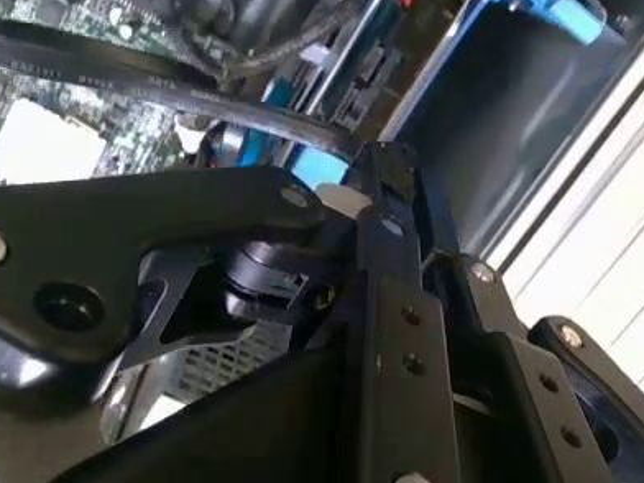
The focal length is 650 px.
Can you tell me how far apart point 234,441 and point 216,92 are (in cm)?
9.8

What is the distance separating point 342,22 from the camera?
0.203 m

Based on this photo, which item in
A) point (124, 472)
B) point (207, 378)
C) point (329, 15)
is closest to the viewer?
point (124, 472)

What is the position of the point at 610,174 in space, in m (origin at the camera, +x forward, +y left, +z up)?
(0.361, -0.166, 0.038)

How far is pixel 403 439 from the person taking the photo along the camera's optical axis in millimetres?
70

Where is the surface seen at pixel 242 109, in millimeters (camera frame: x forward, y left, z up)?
(152, 18, 31)

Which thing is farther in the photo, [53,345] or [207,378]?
[207,378]

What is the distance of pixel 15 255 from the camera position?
7.4cm

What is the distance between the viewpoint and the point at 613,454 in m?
0.099

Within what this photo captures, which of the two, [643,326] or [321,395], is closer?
[321,395]

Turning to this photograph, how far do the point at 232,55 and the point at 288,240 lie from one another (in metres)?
0.228

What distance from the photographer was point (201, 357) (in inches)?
9.50

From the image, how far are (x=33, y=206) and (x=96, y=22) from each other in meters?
0.251

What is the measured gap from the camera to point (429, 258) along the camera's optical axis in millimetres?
125

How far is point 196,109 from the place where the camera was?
15.1cm

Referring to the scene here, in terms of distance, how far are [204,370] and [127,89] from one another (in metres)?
0.120

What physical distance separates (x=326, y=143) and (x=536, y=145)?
88 mm

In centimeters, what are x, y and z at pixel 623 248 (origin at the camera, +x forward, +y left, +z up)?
(38.1, -18.3, -0.5)

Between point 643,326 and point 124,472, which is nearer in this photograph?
point 124,472

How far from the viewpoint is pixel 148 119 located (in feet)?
1.062

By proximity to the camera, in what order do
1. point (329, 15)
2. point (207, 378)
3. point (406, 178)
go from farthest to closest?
point (207, 378)
point (329, 15)
point (406, 178)

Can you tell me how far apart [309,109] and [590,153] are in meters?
0.085

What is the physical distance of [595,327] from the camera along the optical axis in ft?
1.331
